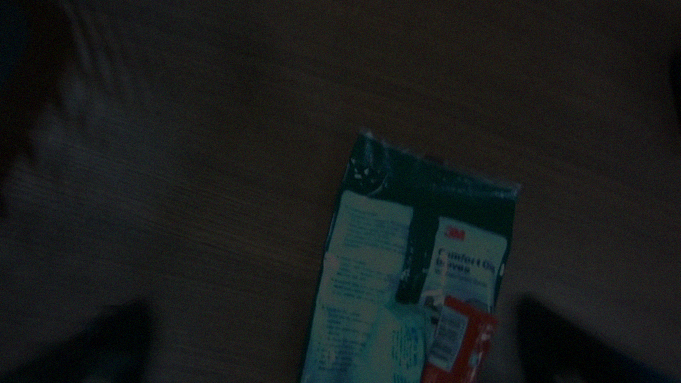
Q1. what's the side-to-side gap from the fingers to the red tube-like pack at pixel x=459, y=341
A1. 6.8 centimetres to the right

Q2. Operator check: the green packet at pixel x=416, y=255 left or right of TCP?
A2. right

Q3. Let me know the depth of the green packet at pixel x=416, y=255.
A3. around 23.7 centimetres

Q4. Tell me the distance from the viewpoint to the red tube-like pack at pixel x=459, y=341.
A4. around 19.6 centimetres

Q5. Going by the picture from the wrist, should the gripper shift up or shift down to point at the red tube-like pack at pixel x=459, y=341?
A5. down

